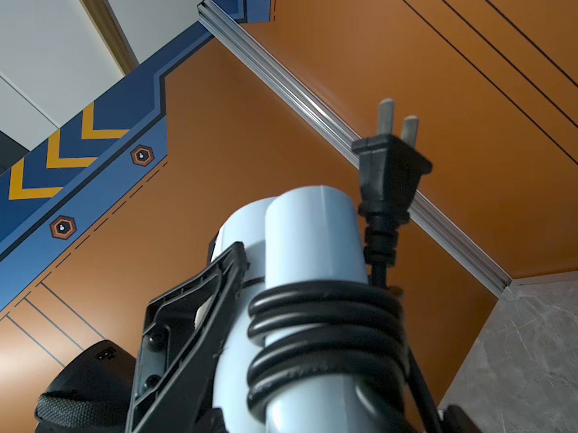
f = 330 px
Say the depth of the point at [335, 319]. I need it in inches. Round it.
I'd say 3 in.
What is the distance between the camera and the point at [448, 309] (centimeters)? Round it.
That's 71 cm.
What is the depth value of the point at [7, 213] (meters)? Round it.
The depth is 0.72 m.
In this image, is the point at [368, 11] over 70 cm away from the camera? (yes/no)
no
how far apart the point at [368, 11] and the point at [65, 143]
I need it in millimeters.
Straight line: 656 mm.
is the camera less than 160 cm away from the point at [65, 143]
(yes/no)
yes
